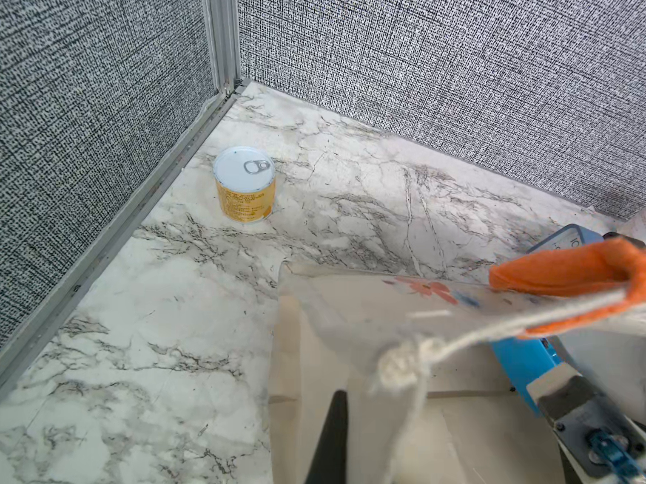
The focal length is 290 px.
Is point (21, 396) nearer to the point the photo was taken from than point (80, 62)? Yes
Range to point (573, 444) in cm? 13.9
whats closer to the camera point (264, 116) or point (38, 350) point (38, 350)
